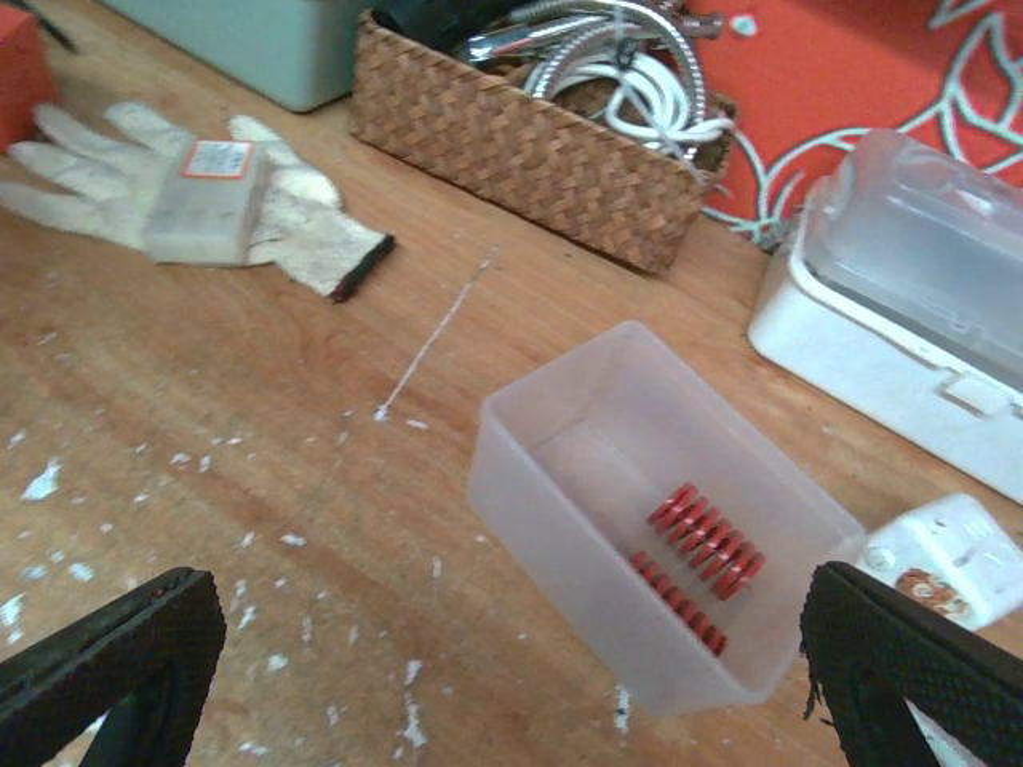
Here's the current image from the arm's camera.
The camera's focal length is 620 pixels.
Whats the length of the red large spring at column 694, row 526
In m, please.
0.052 metres

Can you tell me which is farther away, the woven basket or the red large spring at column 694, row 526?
The woven basket

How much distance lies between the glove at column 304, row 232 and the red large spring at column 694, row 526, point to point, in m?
0.274 metres

